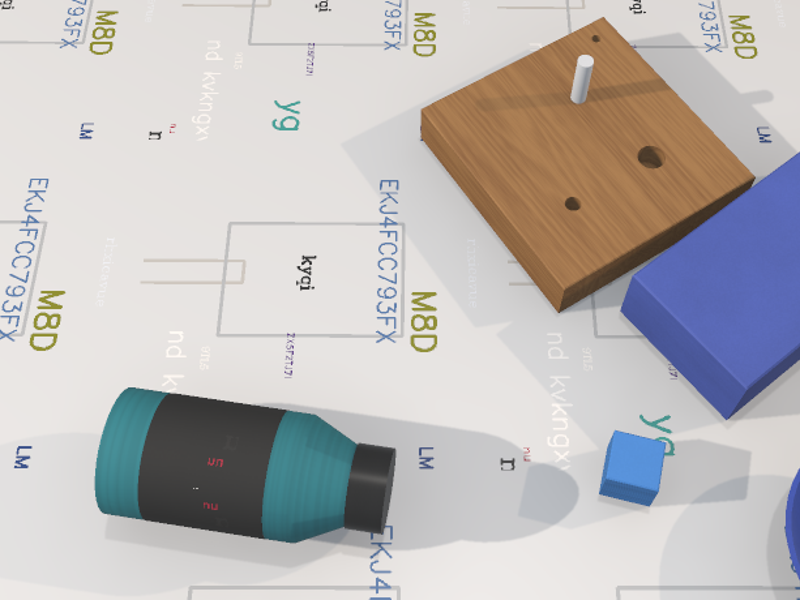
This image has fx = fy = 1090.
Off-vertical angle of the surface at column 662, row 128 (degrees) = 90
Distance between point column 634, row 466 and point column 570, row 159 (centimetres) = 13
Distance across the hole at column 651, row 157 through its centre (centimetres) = 1
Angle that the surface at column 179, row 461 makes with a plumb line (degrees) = 71
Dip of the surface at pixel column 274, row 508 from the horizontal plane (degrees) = 47
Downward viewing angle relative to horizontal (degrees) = 62
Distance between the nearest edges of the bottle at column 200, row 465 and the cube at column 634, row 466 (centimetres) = 8
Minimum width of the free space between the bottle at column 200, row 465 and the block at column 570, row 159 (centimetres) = 9
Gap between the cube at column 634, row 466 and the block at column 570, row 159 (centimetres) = 6
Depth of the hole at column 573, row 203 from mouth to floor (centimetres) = 1
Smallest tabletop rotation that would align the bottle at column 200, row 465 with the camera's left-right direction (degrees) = 9
